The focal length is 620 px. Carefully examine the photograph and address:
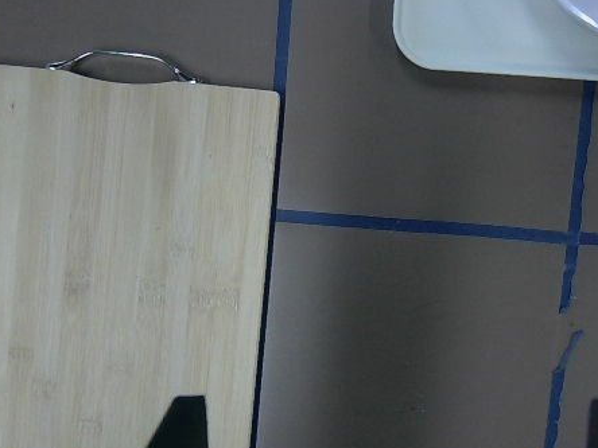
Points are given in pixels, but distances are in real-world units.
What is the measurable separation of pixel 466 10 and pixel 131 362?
1.230 feet

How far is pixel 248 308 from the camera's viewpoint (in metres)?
0.486

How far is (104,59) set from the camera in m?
0.485

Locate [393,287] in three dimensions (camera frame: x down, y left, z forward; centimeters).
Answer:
(5.0, -7.5, 49.2)

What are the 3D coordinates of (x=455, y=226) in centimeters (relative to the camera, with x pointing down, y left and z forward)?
(0.2, -12.4, 48.6)

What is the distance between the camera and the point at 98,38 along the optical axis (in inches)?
19.12

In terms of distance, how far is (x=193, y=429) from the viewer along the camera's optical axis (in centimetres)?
13.7

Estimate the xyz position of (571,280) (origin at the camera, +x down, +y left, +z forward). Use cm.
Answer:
(4.5, -21.6, 48.5)

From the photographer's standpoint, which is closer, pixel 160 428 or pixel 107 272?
pixel 160 428

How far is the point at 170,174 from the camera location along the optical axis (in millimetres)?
479

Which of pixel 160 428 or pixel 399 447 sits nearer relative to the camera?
pixel 160 428

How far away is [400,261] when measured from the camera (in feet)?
1.607

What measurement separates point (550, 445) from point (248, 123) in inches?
13.82

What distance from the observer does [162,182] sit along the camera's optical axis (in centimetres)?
47.9

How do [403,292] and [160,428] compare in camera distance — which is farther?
[403,292]

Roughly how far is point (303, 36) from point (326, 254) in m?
0.170

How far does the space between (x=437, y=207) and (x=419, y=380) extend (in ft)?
0.453

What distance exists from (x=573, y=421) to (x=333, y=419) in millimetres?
192

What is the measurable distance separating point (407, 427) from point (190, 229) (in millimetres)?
233

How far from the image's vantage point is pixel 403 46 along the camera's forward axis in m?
0.470

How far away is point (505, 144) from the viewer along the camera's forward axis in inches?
18.93
